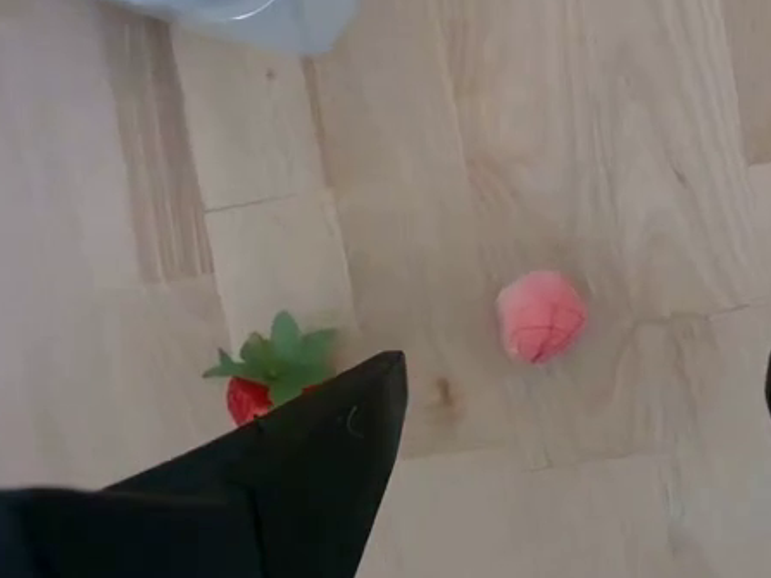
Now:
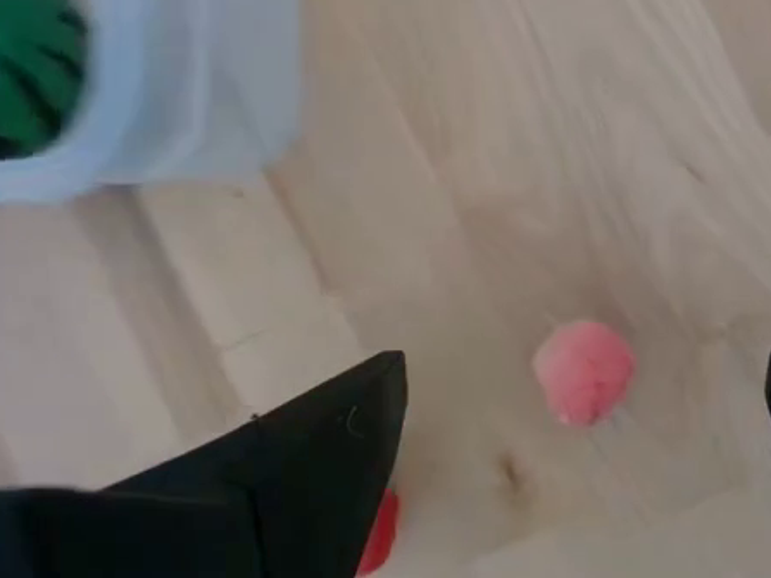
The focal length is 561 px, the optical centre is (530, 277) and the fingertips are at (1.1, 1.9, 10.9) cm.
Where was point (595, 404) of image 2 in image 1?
[543, 346]
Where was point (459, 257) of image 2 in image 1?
[455, 189]
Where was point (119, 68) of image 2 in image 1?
out of view
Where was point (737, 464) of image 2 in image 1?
[643, 434]
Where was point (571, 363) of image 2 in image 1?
[534, 303]
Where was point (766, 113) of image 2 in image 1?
[751, 146]
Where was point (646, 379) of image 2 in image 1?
[587, 339]
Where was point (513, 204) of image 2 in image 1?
[516, 157]
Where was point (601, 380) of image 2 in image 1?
[555, 325]
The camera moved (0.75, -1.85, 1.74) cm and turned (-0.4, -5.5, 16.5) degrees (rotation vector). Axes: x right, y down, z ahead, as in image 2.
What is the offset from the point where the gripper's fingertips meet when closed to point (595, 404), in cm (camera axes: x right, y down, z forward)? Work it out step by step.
In image 1: (543, 346)
Lens distortion: small
Without the rotation = (543, 346) rotated by (0.4, 5.5, -16.5) degrees = (615, 328)
Shift in y = 328 - 404 = -76 px
Pixels from centre = 328 - 277 = 51 px
Depth = (focal length * move down - pixels from centre * move ahead) / shift = (561 * (-1.85) - 51 * 1.74) / (-76) = (-1037.85 - 88.74) / (-76) = -1126.59 / (-76) = 14.8 cm
Right of the camera = (x - centre x) * depth / focal length = (595 - 530) * 14.8 / 561 = 1.7 cm
Down from the camera = (y - centre y) * depth / focal length = (404 - 277) * 14.8 / 561 = 3.4 cm
Offset = (right, down, depth) - fingertips = (1.7, 3.4, 14.8) - (1.1, 1.9, 10.9) = (0.6, 1.5, 3.9) cm
Between the fingers? no
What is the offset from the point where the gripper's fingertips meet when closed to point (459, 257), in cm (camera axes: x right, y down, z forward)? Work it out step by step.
In image 1: (455, 189)
Lens distortion: small
Without the rotation = (455, 189) rotated by (0.4, 5.5, -16.5) degrees = (486, 203)
Shift in y = 203 - 257 = -54 px
Pixels from centre = 203 - 277 = -74 px
Depth = (focal length * move down - pixels from centre * move ahead) / shift = (561 * (-1.85) - (-74) * 1.74) / (-54) = (-1037.85 - (-128.76)) / (-54) = -909.09 / (-54) = 16.8 cm
Right of the camera = (x - centre x) * depth / focal length = (459 - 530) * 16.8 / 561 = -2.1 cm
Down from the camera = (y - centre y) * depth / focal length = (257 - 277) * 16.8 / 561 = -0.6 cm
Offset = (right, down, depth) - fingertips = (-2.1, -0.6, 16.8) - (1.1, 1.9, 10.9) = (-3.2, -2.5, 5.9) cm
Between the fingers? no
